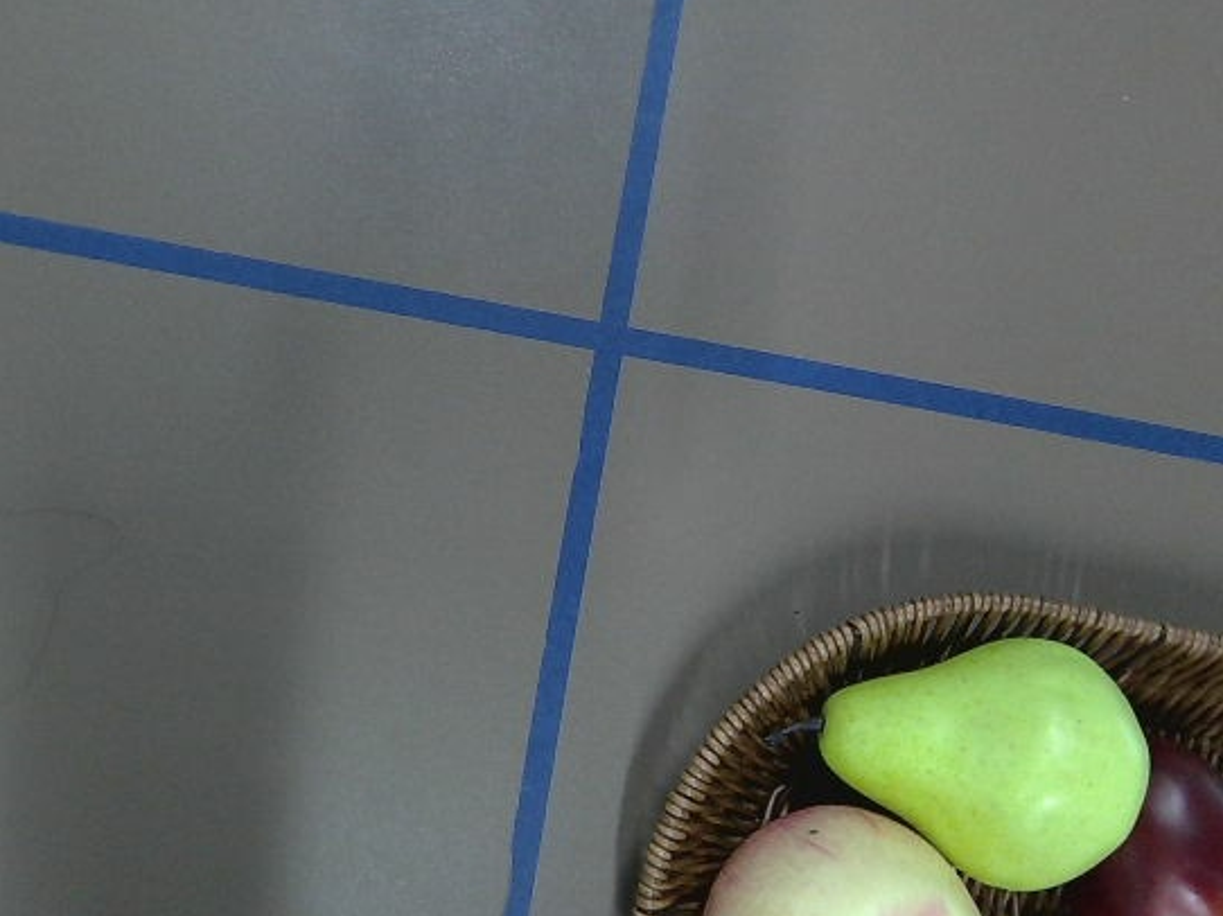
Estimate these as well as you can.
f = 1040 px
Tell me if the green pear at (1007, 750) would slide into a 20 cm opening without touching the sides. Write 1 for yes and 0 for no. 1
